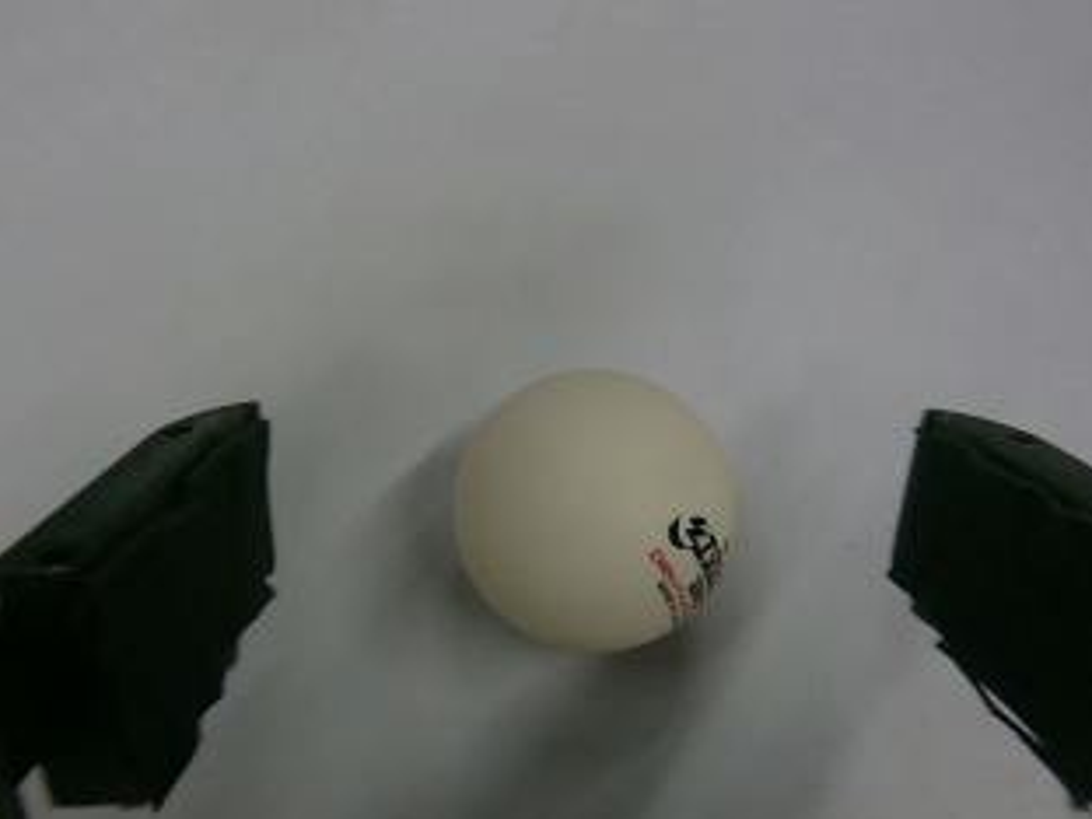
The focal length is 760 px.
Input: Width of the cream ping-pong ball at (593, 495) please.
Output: Roughly 3.7 cm
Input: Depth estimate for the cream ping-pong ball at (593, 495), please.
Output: Roughly 9.4 cm
